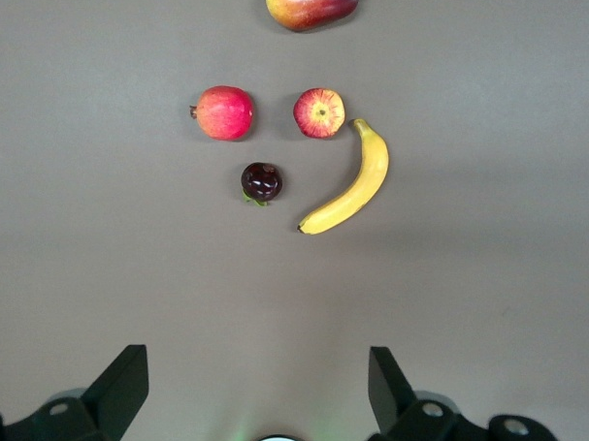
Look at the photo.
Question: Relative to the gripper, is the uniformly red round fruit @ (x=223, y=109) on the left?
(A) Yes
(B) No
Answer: (A) Yes

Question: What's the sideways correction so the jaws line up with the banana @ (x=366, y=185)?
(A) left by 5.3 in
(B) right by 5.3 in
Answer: (B) right by 5.3 in

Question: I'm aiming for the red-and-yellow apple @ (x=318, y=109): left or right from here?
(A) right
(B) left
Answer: (A) right

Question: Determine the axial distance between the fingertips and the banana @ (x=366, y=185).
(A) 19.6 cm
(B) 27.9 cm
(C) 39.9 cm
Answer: (C) 39.9 cm

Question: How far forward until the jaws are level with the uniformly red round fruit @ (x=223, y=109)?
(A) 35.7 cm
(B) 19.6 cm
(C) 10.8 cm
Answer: (A) 35.7 cm

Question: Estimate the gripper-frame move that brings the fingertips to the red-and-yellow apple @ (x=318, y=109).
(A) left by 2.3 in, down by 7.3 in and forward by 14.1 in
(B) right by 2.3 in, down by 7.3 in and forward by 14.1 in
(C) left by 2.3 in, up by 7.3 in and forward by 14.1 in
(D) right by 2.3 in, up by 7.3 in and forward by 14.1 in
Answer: (D) right by 2.3 in, up by 7.3 in and forward by 14.1 in

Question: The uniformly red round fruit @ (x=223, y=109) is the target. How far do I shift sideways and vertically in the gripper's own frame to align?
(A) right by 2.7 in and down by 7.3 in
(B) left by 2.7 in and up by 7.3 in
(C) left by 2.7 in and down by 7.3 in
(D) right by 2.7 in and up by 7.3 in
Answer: (B) left by 2.7 in and up by 7.3 in

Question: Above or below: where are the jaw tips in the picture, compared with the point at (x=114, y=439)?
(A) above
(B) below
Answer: (A) above

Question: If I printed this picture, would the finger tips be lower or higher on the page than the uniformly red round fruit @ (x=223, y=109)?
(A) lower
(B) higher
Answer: (A) lower

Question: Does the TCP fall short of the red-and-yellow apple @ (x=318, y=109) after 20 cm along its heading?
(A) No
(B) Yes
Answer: (B) Yes

